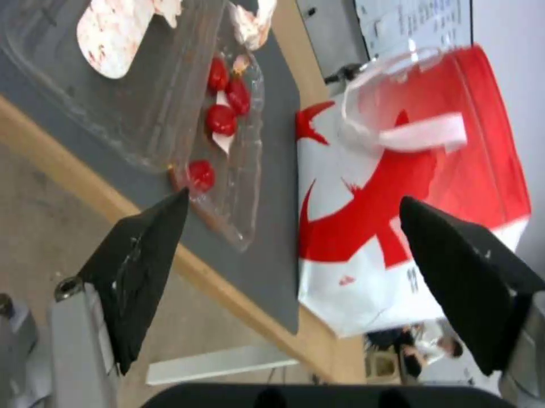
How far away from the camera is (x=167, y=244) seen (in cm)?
10.7

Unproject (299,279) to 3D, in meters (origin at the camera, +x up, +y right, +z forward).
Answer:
(-0.081, 0.040, 0.400)

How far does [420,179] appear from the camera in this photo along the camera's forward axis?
0.318 meters

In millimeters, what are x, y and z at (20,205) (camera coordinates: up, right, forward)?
(-1, -626, 675)

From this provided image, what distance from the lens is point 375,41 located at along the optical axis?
2864 millimetres

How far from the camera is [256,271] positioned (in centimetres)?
31.8

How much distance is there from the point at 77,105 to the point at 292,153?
0.360 m

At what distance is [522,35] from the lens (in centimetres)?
232.0

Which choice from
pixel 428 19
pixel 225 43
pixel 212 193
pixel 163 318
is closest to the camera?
pixel 212 193

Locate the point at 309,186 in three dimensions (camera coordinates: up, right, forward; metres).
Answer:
(0.022, 0.058, 0.433)

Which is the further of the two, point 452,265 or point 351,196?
point 351,196

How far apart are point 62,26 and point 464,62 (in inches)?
14.98

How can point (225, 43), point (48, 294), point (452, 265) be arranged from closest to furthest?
1. point (452, 265)
2. point (225, 43)
3. point (48, 294)

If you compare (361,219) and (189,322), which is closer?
(361,219)

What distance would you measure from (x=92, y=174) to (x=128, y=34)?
8.4cm

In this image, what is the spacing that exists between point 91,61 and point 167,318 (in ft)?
3.162

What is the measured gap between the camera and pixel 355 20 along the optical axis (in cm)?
291.0

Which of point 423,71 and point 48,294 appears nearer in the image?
point 423,71

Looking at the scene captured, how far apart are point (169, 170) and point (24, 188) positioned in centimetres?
71.7

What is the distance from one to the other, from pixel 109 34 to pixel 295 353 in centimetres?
34.0

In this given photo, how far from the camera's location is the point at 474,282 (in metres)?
0.082

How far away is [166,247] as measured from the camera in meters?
0.107

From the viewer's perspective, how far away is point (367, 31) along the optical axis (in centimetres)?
280.0
